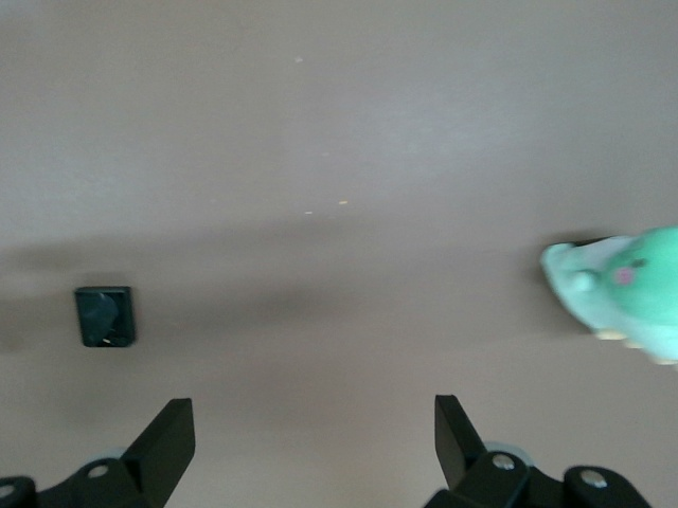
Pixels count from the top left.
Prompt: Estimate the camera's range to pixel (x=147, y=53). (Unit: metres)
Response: About 0.496 metres

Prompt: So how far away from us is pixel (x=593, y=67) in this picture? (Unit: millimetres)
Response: About 466 millimetres

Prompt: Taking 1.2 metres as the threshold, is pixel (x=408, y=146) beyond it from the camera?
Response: No

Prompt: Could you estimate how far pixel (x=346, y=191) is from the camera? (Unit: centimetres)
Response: About 51.3 centimetres

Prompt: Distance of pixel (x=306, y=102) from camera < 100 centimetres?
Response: Yes

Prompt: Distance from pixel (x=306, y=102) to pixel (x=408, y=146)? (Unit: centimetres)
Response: About 13.4 centimetres

